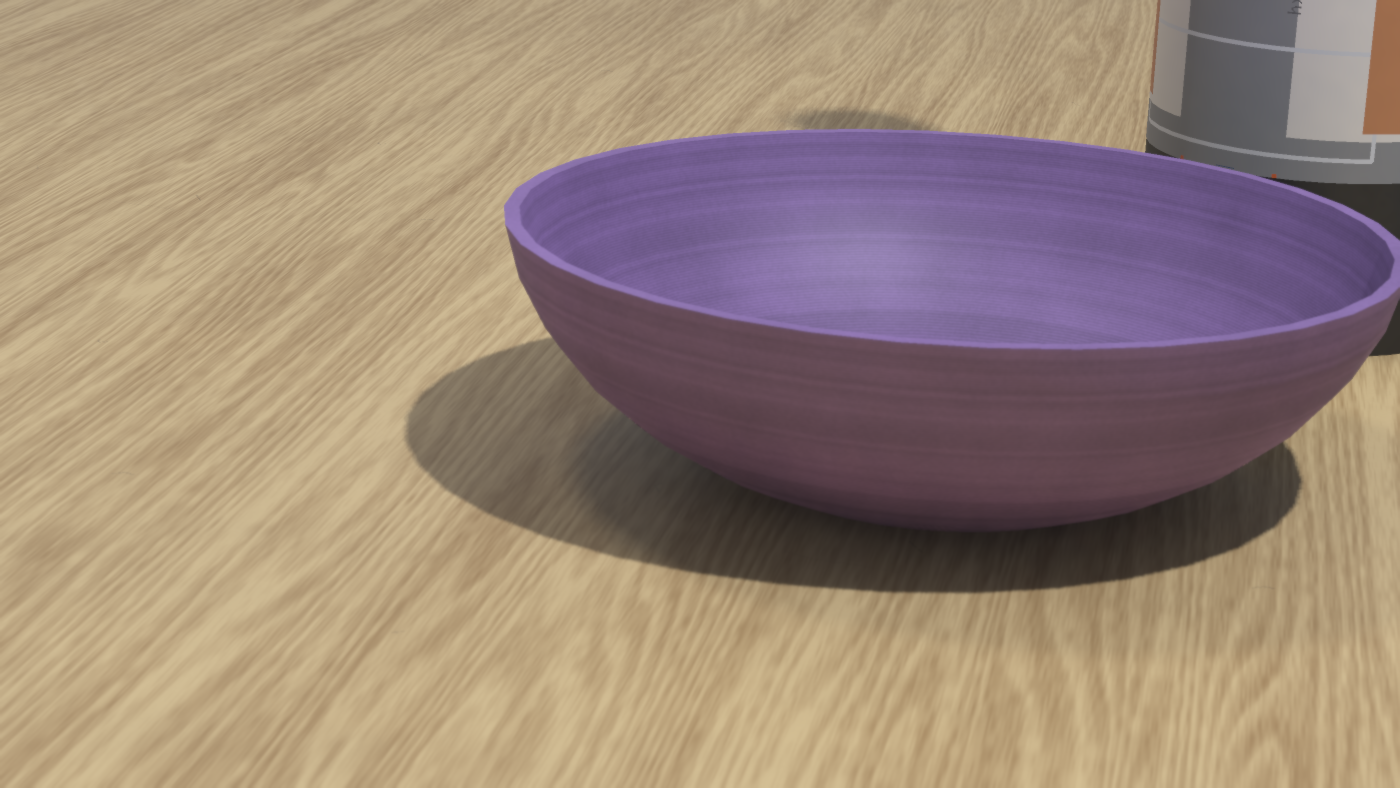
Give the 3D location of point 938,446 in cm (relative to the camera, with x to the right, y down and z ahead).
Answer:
(4.0, 0.9, 51.3)

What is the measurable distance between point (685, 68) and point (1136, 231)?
0.358 m

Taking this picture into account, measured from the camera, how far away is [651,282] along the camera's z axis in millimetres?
627

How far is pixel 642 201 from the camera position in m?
0.634

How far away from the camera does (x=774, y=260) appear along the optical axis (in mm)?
649

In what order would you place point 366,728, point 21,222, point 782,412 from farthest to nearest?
point 21,222 > point 782,412 > point 366,728

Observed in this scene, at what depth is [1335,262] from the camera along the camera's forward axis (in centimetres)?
60.2

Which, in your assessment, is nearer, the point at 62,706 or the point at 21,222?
the point at 62,706

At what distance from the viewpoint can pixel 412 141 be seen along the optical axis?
0.862m

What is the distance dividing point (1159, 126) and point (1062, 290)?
0.069 meters

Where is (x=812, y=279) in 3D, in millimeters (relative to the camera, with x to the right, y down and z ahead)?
(24, -25, 650)

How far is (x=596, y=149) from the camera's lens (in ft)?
2.826

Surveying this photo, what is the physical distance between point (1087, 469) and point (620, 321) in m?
0.085

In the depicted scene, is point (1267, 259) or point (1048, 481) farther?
point (1267, 259)

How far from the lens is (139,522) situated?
0.547 metres

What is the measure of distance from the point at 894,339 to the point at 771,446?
1.44 inches

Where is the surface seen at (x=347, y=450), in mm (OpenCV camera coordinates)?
(-69, 11, 591)

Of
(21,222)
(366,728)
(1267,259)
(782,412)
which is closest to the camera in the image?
(366,728)

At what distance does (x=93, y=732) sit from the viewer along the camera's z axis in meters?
0.457

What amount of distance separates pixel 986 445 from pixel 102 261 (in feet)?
0.940

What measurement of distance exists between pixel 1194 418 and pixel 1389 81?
179 millimetres

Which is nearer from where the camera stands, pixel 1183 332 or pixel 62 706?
pixel 62 706

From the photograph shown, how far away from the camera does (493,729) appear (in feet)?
1.521
